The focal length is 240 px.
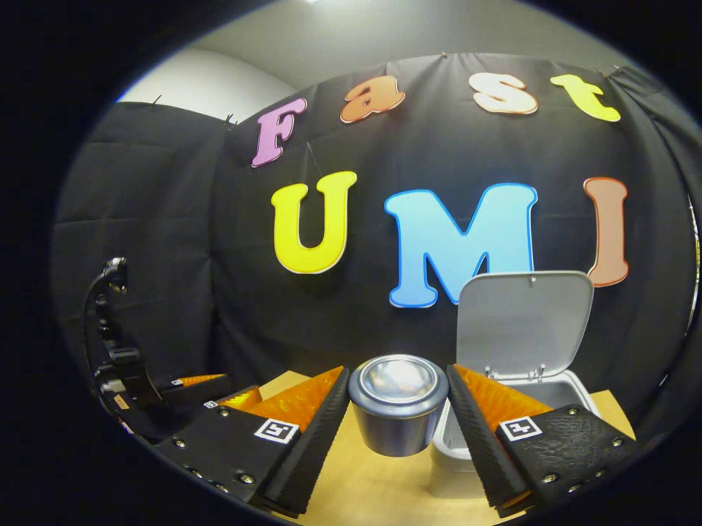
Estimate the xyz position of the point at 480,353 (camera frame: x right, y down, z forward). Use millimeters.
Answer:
(180, 148, 272)

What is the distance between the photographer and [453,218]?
45.4 cm

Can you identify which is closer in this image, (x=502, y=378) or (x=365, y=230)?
(x=502, y=378)

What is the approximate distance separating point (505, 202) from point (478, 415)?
465mm

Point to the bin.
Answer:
[453,475]

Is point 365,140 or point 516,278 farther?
point 365,140

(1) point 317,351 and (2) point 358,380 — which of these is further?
(1) point 317,351

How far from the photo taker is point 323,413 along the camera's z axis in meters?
0.089

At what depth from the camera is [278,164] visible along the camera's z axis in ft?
2.304

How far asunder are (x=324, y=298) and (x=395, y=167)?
1.401ft

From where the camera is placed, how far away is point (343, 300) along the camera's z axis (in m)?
0.605

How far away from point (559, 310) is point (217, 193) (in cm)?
108.4

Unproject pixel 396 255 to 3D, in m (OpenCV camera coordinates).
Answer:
(0.103, -0.020, 0.523)

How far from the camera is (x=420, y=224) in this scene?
1.585 ft

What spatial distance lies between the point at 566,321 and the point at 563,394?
0.498 ft

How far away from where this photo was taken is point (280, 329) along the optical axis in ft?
2.371

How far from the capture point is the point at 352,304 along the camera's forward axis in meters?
0.592

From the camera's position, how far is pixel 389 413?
3.91 inches
